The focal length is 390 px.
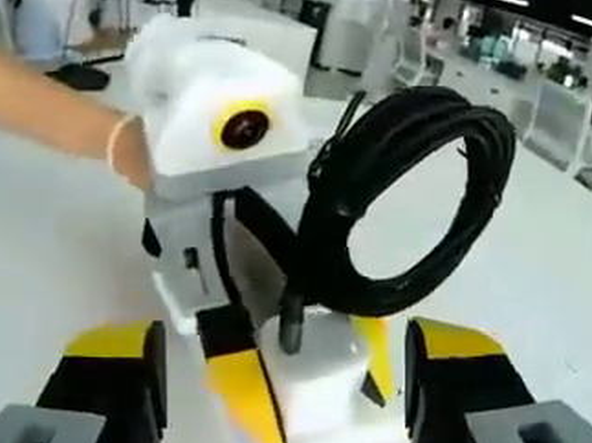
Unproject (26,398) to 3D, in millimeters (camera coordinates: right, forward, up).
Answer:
(-140, 156, -103)

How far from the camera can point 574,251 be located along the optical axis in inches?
17.49

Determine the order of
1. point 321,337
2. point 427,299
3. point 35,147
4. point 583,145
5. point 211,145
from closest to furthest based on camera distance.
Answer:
point 321,337
point 211,145
point 427,299
point 35,147
point 583,145

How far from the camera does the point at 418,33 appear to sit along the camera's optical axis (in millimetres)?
3225

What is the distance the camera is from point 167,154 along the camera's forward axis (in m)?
0.164

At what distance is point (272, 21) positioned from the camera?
203.7 centimetres

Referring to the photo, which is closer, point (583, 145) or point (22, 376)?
point (22, 376)

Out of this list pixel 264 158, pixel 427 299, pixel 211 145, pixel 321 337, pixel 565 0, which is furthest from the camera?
pixel 565 0

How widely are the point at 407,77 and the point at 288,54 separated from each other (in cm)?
169.2

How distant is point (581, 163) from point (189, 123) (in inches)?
95.66

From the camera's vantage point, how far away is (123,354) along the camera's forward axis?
0.289 feet

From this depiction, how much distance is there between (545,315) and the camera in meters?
0.316

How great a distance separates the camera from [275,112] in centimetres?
16.8

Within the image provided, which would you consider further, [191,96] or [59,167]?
[59,167]

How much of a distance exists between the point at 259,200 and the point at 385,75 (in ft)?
12.638

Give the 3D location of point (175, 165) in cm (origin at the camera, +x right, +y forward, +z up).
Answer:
(-5.5, 16.9, 2.5)

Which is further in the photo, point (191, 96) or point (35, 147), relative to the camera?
point (35, 147)

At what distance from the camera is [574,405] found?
22.3cm

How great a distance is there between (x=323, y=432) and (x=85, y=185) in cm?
29.4

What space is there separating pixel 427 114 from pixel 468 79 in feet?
9.711

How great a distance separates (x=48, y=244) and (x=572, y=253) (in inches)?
23.43

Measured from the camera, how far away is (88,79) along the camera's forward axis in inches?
20.57

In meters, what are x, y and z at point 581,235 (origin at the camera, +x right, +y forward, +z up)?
(0.451, 0.495, -0.042)
